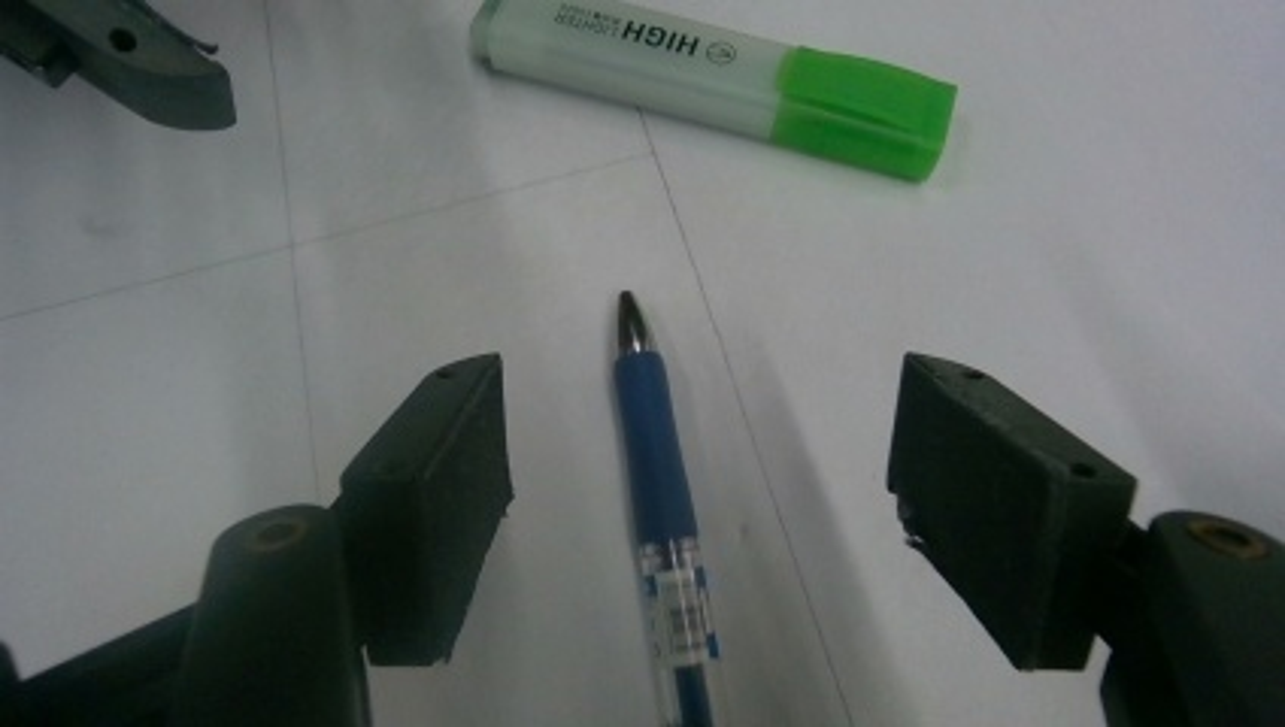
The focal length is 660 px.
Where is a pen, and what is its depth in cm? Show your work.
Position in the image: (683, 643)
Edges: (634, 513), (688, 505)
Apparent size = √((688 − 634)² + (513 − 505)²) = 55 px
True size ≈ 1.0 cm
Distance from the camera = focal length × true size ÷ apparent size = 660 × 1.0 ÷ 55 = 12.0 cm
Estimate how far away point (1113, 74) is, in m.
0.169
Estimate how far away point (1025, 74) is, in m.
0.170
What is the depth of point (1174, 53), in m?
0.171
